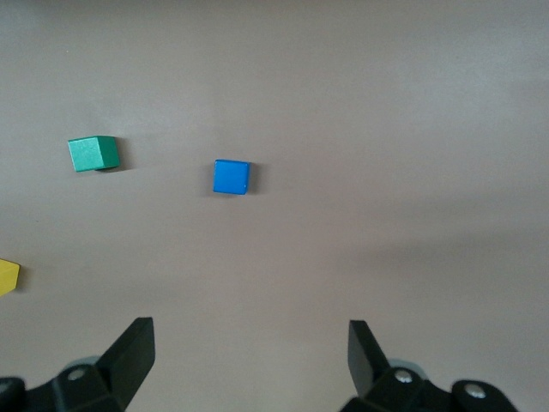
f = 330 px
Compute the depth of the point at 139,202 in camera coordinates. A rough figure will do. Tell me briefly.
From the viewpoint of this photo, the point at 139,202 is 56 cm away.
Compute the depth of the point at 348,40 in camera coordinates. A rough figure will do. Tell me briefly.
From the viewpoint of this photo, the point at 348,40 is 51 cm away.
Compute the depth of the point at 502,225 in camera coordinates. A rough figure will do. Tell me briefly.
From the viewpoint of this photo, the point at 502,225 is 55 cm away.
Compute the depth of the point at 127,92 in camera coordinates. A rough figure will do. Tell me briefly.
From the viewpoint of this photo, the point at 127,92 is 53 cm away.
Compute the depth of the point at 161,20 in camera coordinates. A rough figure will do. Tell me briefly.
From the viewpoint of this photo, the point at 161,20 is 51 cm away.
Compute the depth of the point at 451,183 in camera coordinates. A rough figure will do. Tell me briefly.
From the viewpoint of this photo, the point at 451,183 is 54 cm away.
